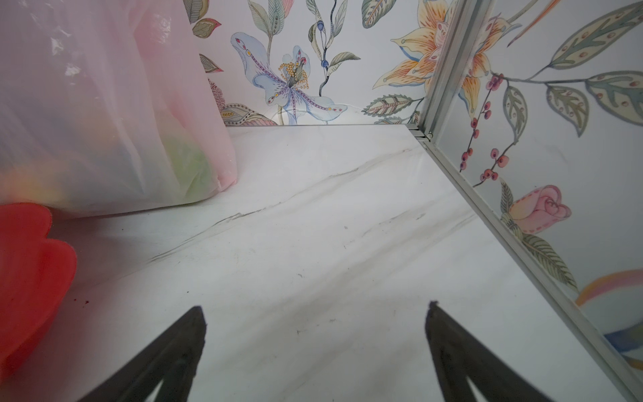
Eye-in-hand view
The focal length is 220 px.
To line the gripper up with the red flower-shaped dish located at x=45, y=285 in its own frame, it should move 17 cm left and 3 cm down.
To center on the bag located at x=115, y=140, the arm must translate left.
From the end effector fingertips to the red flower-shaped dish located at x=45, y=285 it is 18 cm.
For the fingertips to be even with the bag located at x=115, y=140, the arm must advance 12 cm.
